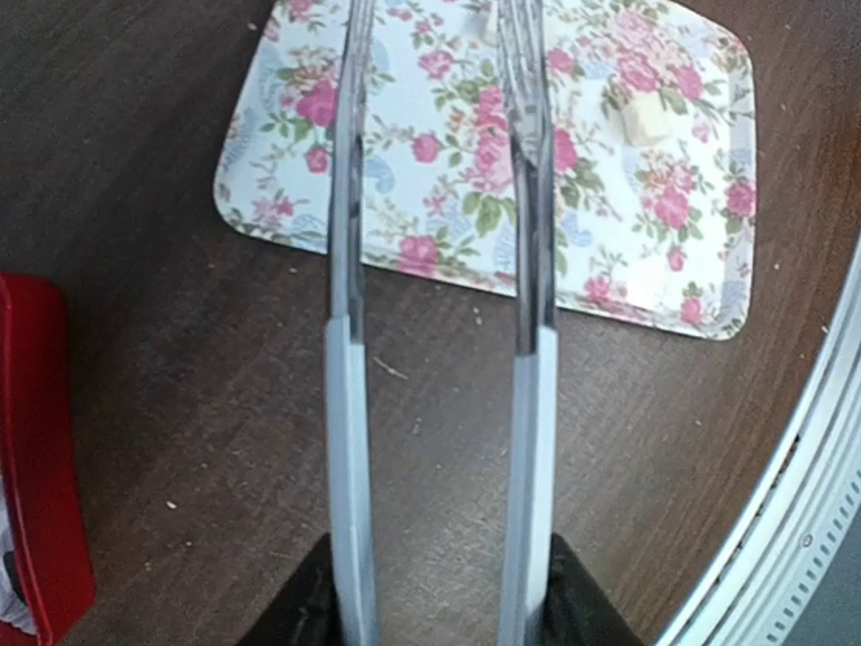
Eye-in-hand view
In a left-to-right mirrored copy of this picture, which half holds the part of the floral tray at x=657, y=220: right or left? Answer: left
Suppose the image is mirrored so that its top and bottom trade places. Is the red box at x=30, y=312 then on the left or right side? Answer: left
